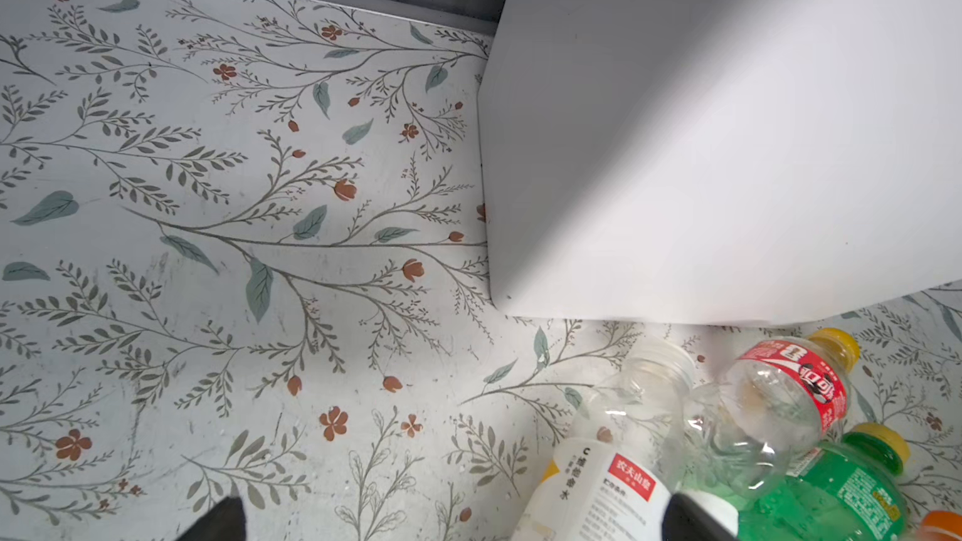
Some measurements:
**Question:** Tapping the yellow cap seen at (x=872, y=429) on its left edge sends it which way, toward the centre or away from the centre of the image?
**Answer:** away from the centre

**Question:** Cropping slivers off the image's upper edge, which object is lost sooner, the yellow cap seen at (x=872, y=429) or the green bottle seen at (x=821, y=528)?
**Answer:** the yellow cap

